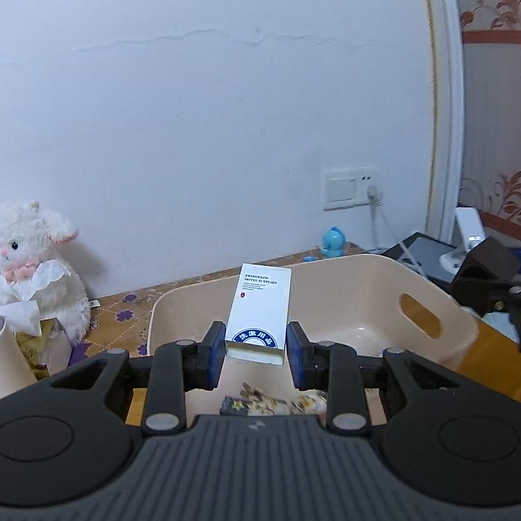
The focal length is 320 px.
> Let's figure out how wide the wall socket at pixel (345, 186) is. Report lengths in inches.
About 3.4 inches
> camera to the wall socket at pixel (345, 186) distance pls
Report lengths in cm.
About 67.8 centimeters
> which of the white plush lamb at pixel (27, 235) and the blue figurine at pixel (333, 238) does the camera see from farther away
The blue figurine
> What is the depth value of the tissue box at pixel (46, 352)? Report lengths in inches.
About 12.7 inches
